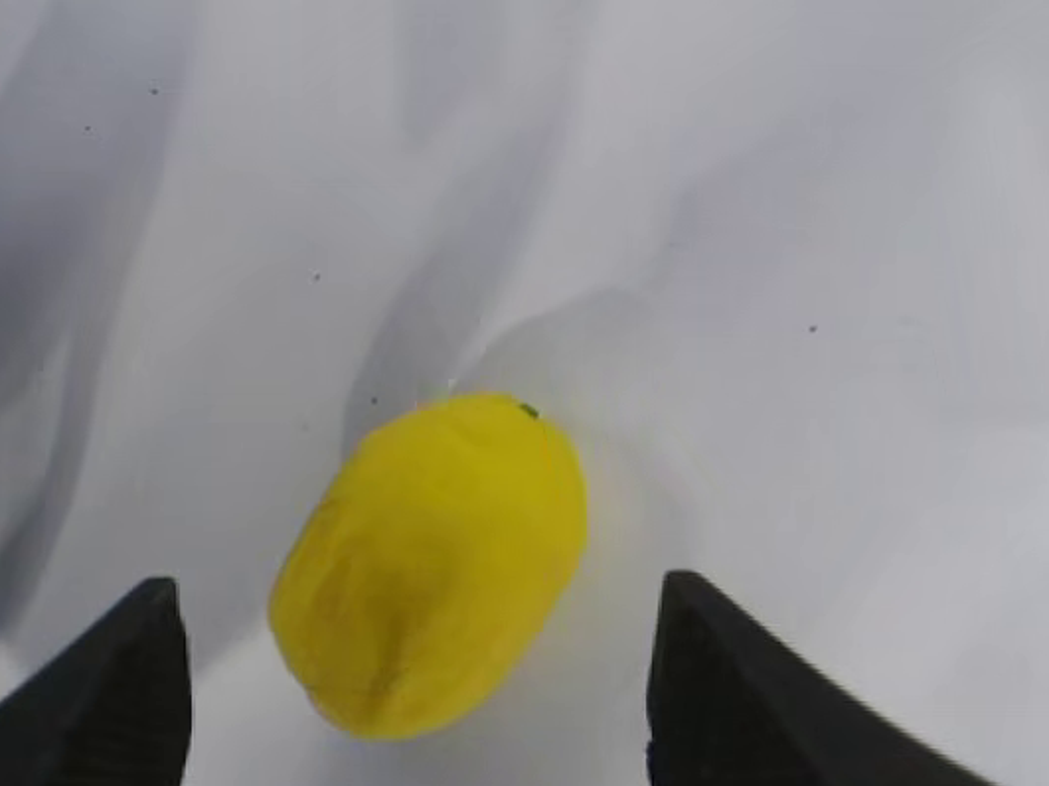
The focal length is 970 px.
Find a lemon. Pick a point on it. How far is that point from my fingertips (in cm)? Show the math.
Where the fingertips would meet: pixel (411, 641), depth ≈ 12.1 cm
Lemon: pixel (431, 561), depth ≈ 16.5 cm
Ahead = object depth - fingertip depth = 16.5 - 12.1 = 4.4 cm
Right of the fingertips ≈ 0.3 cm
Down from the fingertips ≈ -0.4 cm
Distance = √(ahead² + right² + down²) = √(4.4² + 0.3² + (-0.4)²) = 4.4 cm
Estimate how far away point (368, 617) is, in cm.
16.7
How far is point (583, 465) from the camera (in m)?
0.197
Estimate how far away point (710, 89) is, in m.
0.190
